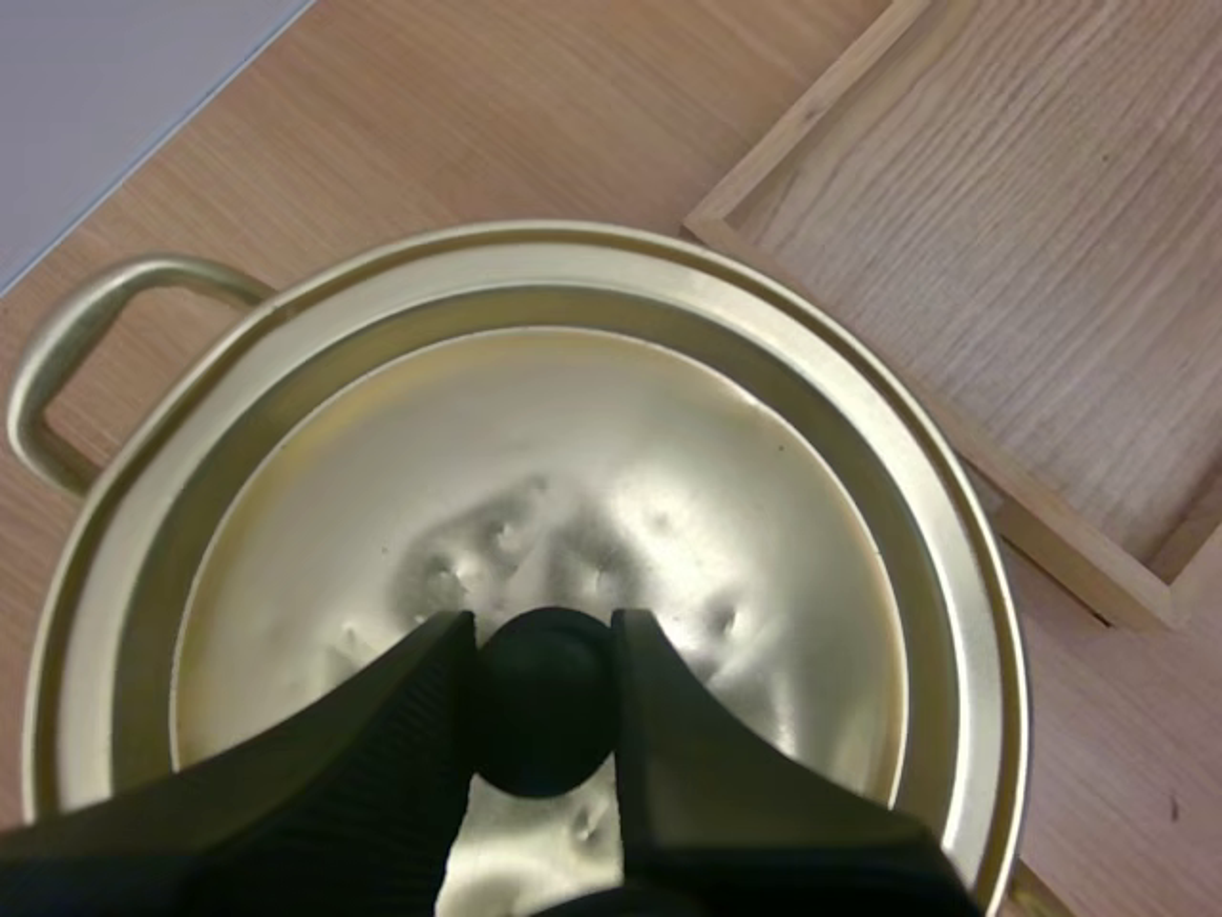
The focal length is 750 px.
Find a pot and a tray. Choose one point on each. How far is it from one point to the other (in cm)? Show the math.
Pot: pixel (499, 419), depth ≈ 14.3 cm
Tray: pixel (990, 190), depth ≈ 21.3 cm
Gap across the image ≈ 14.7 cm
Depth gap = 21.3 - 14.3 = 7.0 cm
Distance = sqrt(gap across the image^2 + depth gap^2) = sqrt(14.7^2 + 7.0^2) = 16.3 cm
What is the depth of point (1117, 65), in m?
0.218
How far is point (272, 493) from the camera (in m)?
0.141
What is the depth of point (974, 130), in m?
0.215
